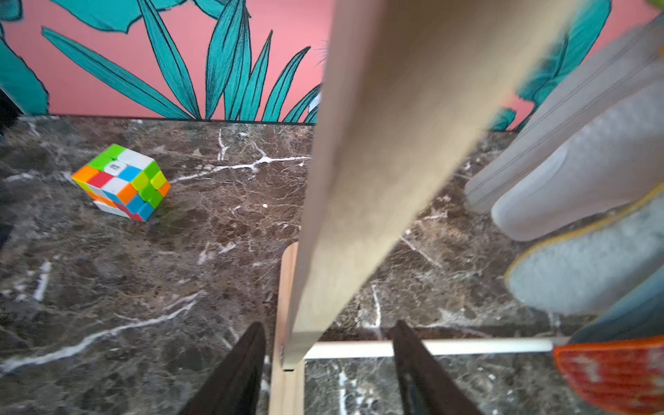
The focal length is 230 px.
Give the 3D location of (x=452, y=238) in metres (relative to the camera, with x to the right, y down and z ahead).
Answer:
(0.190, 0.052, 0.349)

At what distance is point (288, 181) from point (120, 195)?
19.8cm

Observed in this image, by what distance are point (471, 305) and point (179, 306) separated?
1.124 feet

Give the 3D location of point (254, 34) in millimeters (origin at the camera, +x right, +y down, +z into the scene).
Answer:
(-108, -235, 350)

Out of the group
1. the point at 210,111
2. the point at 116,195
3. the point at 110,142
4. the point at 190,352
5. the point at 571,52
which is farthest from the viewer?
the point at 571,52

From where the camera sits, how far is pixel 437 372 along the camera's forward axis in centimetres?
6.6

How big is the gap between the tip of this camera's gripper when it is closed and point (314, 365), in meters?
0.17

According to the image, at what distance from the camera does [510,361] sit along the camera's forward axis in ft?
0.87

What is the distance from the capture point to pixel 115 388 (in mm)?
201

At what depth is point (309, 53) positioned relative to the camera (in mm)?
386

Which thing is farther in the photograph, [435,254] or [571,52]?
[571,52]

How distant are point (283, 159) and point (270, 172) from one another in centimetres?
3.3

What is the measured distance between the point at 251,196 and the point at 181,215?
0.295ft

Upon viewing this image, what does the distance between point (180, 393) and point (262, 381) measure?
7.1cm

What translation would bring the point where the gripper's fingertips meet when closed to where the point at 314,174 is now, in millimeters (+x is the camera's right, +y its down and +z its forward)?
(-2, -55, -56)

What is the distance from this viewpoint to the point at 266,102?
434 mm

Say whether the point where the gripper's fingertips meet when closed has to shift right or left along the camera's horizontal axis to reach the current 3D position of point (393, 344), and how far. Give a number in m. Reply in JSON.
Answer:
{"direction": "right", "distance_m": 0.028}

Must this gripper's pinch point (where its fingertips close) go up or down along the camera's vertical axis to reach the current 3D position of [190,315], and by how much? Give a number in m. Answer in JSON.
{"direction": "down", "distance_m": 0.061}

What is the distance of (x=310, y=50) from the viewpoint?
38.3cm

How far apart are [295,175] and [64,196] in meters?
0.29

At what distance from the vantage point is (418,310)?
0.28 metres

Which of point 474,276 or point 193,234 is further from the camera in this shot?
point 474,276

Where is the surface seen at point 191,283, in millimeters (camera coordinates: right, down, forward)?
(-149, 86, 258)

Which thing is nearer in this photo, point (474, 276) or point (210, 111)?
point (474, 276)

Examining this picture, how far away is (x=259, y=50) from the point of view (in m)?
0.37

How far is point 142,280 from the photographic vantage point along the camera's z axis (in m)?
0.25

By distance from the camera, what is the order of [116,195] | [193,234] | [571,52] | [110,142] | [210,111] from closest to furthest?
[116,195] → [193,234] → [110,142] → [210,111] → [571,52]
